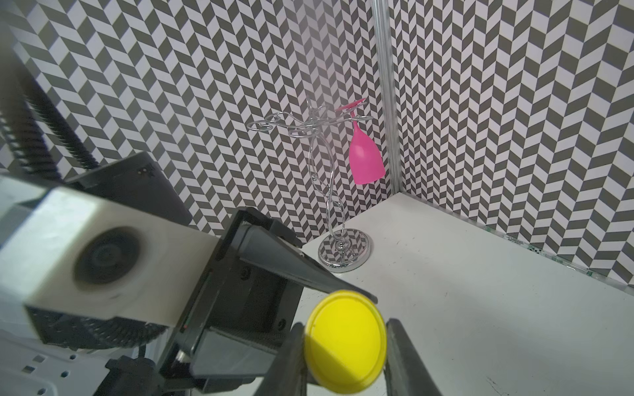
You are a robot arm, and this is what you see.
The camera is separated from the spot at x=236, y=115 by 537 mm.
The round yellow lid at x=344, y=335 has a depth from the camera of 85 mm.
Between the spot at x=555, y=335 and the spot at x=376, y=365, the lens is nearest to the spot at x=376, y=365.
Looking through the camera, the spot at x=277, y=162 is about 616 mm away.
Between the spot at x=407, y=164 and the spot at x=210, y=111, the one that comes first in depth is the spot at x=210, y=111.
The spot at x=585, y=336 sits 342 mm from the camera.
